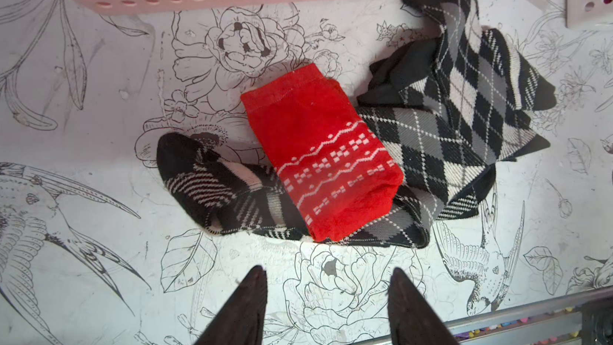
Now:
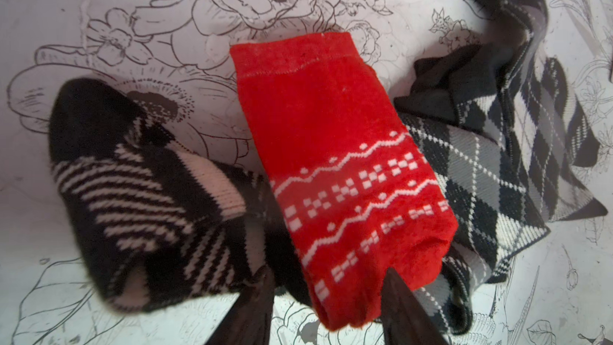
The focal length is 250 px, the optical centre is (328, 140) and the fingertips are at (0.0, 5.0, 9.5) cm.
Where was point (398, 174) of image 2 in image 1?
[357, 149]
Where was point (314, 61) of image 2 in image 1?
[290, 91]
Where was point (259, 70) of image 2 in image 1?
[258, 105]
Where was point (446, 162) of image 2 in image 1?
[397, 133]
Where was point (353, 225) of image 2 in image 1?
[326, 184]
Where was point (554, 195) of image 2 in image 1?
[499, 139]
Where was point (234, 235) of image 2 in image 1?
[261, 201]
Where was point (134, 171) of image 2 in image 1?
[204, 175]
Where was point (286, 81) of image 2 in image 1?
[275, 107]
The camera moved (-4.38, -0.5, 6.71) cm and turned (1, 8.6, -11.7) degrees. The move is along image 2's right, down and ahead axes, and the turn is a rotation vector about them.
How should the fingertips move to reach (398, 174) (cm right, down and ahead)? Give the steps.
Same point in image 1: (357, 149)
Lens distortion: small
Without the rotation = (357, 149) rotated by (-1, -8.6, 11.7) degrees = (317, 155)
Shift in x = 317 - 398 = -81 px
Pixels from centre = 317 - 328 = -11 px
Depth = (focal length × move right - pixels from centre × move ahead) / shift = (250 × (-4.38) - (-11) × 6.71) / (-81) = (-1095 - (-73.81)) / (-81) = -1021.19 / (-81) = 12.6 cm
Right of the camera = (x - centre x) × depth / focal length = (398 - 328) × 12.6 / 250 = 3.5 cm
Down from the camera = (y - centre y) × depth / focal length = (174 - 140) × 12.6 / 250 = 1.7 cm
From the fingertips = (right, down, depth) - fingertips = (3.5, 1.7, 12.6) - (0.0, 5.0, 9.5) = (3.5, -3.3, 3.1) cm
If I closed now, would that point be between the fingertips? no
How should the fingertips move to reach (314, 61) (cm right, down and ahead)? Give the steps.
Same point in image 1: (290, 91)
Lens distortion: small
Without the rotation = (290, 91) rotated by (-1, -8.6, 11.7) degrees = (262, 83)
Shift in x = 262 - 314 = -52 px
Pixels from centre = 262 - 328 = -66 px
Depth = (focal length × move right - pixels from centre × move ahead) / shift = (250 × (-4.38) - (-66) × 6.71) / (-52) = (-1095 - (-442.86)) / (-52) = -652.14 / (-52) = 12.5 cm
Right of the camera ≈ -0.7 cm
Down from the camera ≈ -3.7 cm
From the fingertips = (right, down, depth) - fingertips = (-0.7, -3.7, 12.5) - (0.0, 5.0, 9.5) = (-0.7, -8.7, 3.0) cm
If I closed now, would that point be between the fingertips? no
